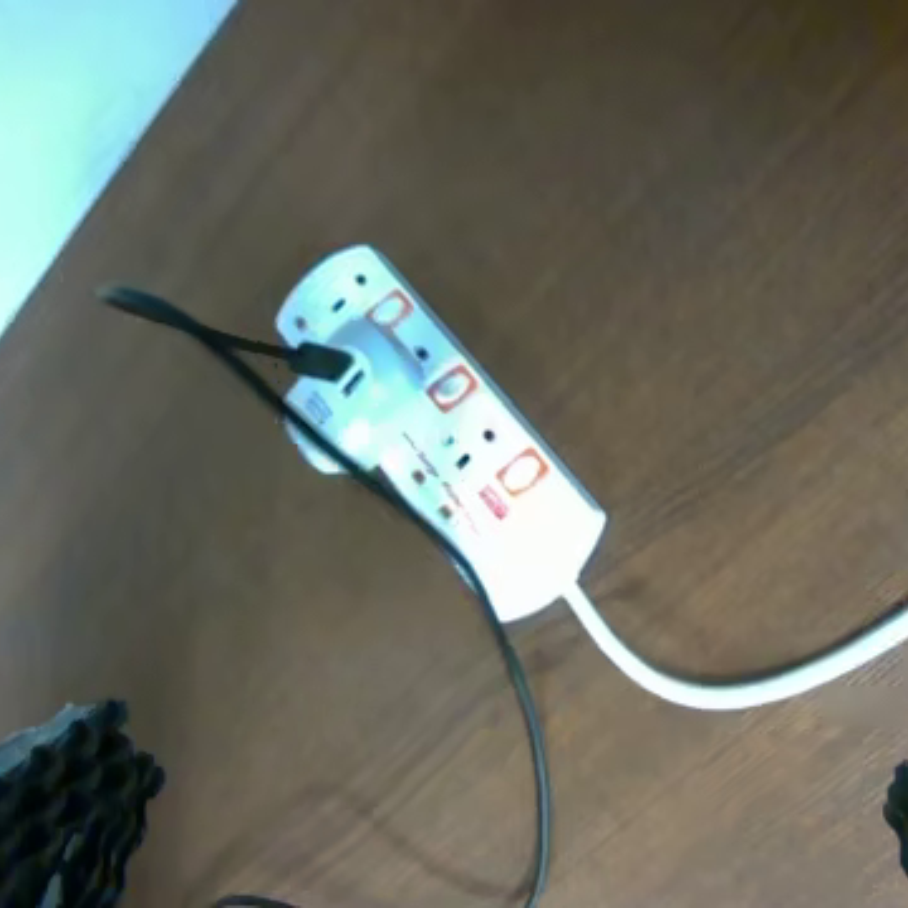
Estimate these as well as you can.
Is the socket near x=452, y=435 right of the gripper or left of it?
Options: left | right
left
How much farther forward along the approach axis is the socket near x=452, y=435 than the fingertips?
Options: 178 millimeters | 282 millimeters
282 millimeters
